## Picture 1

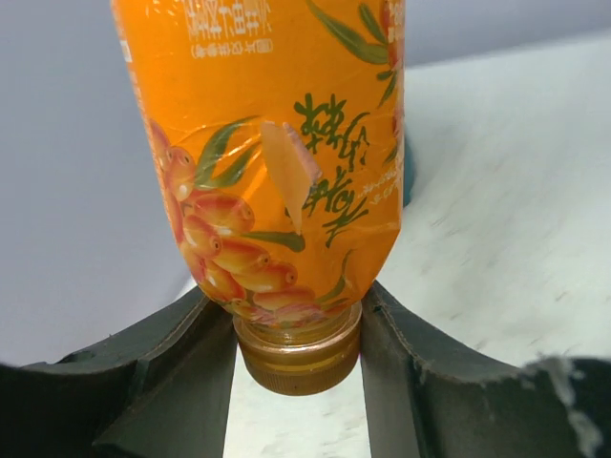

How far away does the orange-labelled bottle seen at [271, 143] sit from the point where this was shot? 7.7 centimetres or so.
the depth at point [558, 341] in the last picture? Depth: 39.5 centimetres.
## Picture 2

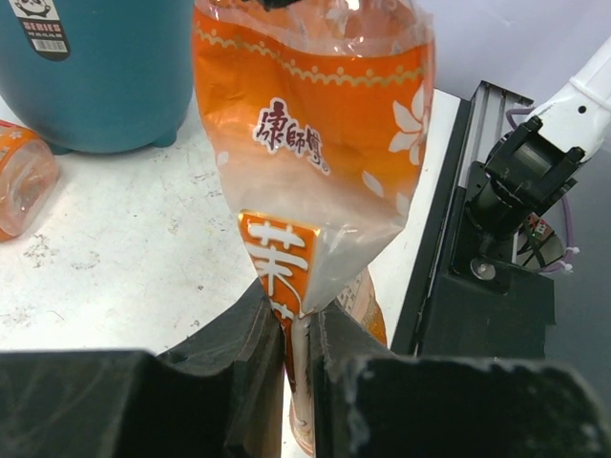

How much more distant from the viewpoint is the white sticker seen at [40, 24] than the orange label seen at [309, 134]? About 23.7 centimetres.
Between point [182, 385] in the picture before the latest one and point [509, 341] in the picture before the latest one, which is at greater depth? Probably point [509, 341] in the picture before the latest one.
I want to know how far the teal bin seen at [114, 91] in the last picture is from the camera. I'd estimate 39.1 centimetres.
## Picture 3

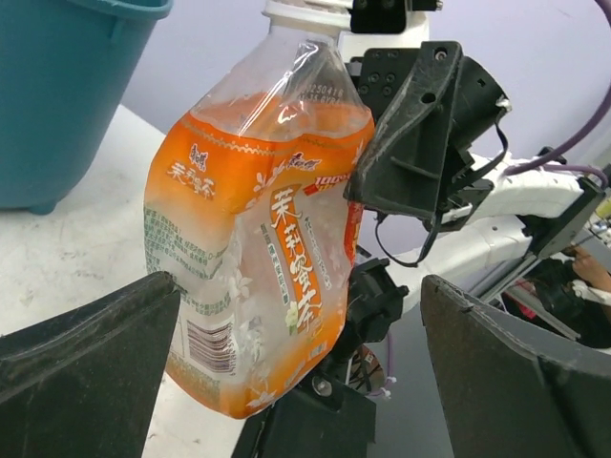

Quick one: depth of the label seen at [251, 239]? 14.7 centimetres or so.
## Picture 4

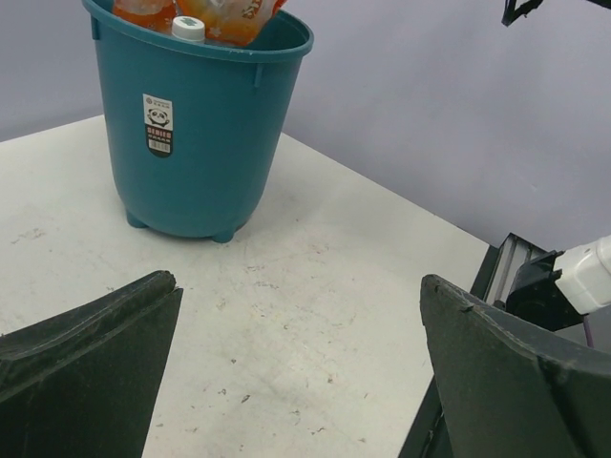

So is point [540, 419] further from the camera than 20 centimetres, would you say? No
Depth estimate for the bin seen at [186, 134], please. I'd say 43.9 centimetres.
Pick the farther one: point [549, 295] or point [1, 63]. That's point [1, 63].
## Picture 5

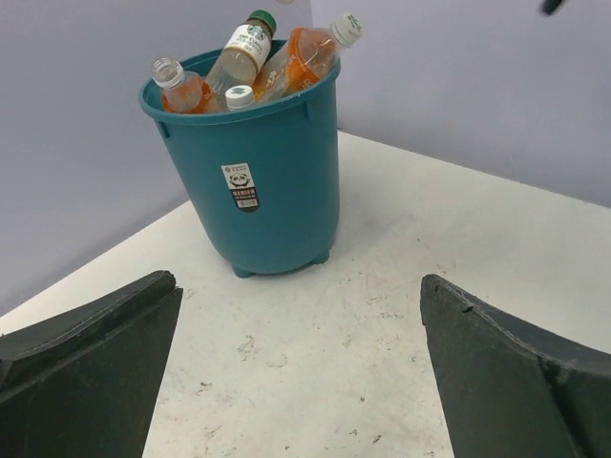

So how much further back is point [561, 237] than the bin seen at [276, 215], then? 8.3 centimetres more distance.
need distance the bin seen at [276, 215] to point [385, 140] 50.5 centimetres or so.
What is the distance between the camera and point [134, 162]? It's 71.2 centimetres away.
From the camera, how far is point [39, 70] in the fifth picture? 56.4 centimetres.
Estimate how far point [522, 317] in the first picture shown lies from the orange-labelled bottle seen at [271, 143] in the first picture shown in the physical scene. roughly 43.4 centimetres
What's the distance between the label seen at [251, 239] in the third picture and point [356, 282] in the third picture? Just about 38.0 centimetres.
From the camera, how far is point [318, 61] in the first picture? That's 7.3 centimetres.
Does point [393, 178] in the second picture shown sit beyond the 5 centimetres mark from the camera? Yes
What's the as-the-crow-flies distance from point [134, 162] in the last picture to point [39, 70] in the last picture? They're about 19.3 centimetres apart.
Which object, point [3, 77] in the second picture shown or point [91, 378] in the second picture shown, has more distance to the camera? point [3, 77] in the second picture shown
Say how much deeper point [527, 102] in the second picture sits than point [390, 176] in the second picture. Approximately 60.2 centimetres.
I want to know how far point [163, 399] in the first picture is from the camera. I'd estimate 7.3 centimetres.
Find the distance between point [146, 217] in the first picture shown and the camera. Point [146, 217] in the first picture shown sits about 72.4 centimetres away.
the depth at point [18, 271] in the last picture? Close to 63.3 centimetres.
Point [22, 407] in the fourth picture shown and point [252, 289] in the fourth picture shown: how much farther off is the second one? Estimated 45.8 centimetres.
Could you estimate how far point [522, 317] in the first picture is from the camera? Estimated at 42.6 centimetres.
